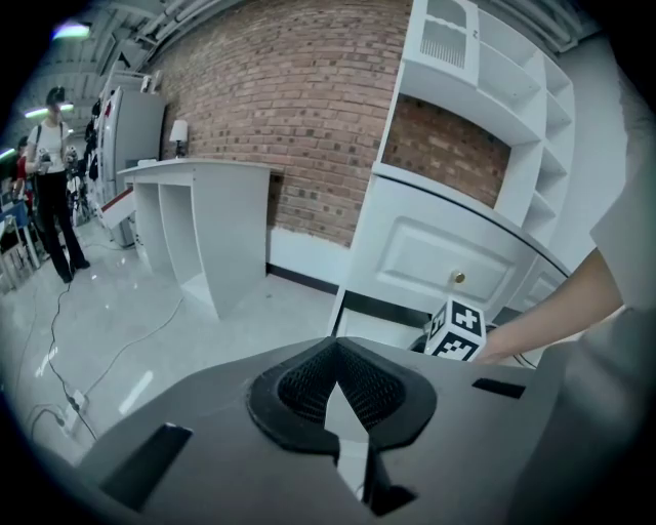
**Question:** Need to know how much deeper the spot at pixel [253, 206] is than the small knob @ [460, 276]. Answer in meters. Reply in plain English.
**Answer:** The gap is 0.500 m.

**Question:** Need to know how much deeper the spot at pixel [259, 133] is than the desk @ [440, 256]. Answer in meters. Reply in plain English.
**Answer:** The gap is 0.520 m.

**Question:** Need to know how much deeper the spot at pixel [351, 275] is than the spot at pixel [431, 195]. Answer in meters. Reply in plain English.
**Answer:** The gap is 0.088 m.

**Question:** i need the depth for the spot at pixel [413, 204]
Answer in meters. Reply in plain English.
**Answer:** Approximately 0.217 m.

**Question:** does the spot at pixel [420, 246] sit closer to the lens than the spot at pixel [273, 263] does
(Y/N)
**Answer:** Y.

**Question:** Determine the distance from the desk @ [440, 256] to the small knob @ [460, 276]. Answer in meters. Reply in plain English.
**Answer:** About 0.055 m apart.

